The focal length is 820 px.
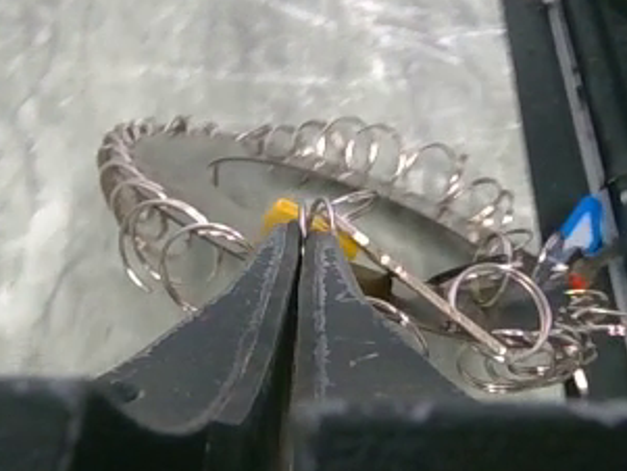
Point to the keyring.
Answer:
[219, 155]

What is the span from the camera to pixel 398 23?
350mm

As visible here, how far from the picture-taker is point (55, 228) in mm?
271

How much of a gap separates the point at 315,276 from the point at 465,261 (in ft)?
0.551

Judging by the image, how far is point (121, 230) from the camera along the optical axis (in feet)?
0.865

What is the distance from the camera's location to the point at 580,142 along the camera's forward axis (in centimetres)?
32.9

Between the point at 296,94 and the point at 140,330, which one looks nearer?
the point at 140,330

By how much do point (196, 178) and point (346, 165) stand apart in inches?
2.13

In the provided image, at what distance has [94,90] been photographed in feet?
1.003

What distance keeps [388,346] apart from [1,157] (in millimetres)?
227

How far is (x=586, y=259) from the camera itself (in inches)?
11.48

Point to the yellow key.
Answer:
(280, 211)

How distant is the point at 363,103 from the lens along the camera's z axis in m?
0.321

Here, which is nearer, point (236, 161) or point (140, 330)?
point (140, 330)

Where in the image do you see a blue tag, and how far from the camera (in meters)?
(580, 224), 0.301 meters

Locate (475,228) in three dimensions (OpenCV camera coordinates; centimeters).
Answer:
(5.6, -0.3, 28.3)

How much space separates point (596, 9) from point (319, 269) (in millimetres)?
293

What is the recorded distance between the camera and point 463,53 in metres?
0.346

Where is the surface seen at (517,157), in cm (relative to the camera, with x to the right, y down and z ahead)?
(8.0, -3.1, 31.6)

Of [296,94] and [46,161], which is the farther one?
[296,94]
